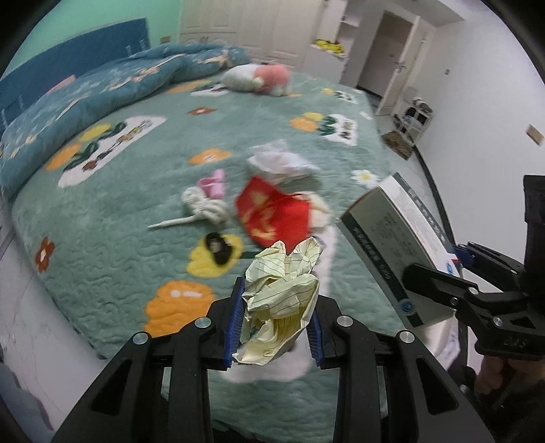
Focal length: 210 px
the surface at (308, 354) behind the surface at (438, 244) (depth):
92 mm
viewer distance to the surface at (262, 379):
190 mm
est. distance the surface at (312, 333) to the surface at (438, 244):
113 mm
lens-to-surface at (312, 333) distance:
81 mm
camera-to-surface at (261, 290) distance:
95 mm
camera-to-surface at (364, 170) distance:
439 mm
